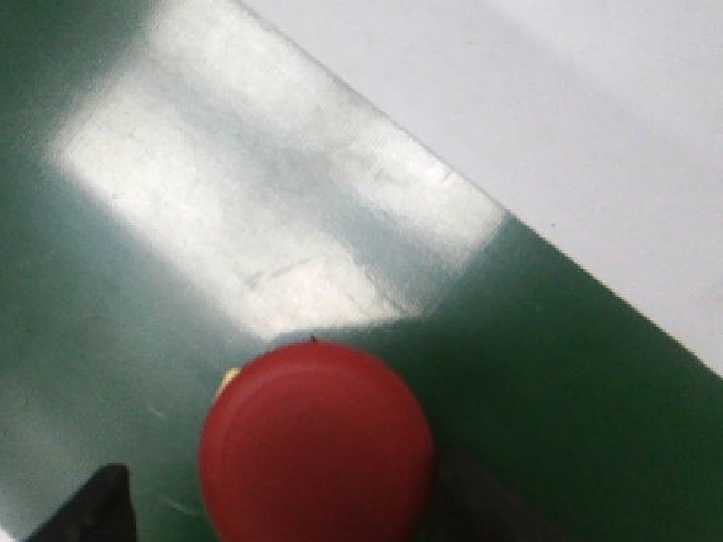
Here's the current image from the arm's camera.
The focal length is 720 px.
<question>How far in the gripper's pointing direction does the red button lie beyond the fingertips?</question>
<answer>1.0 centimetres more.</answer>
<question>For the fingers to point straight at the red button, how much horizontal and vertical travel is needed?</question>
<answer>Adjust 0.4 centimetres right and 0.3 centimetres up.</answer>
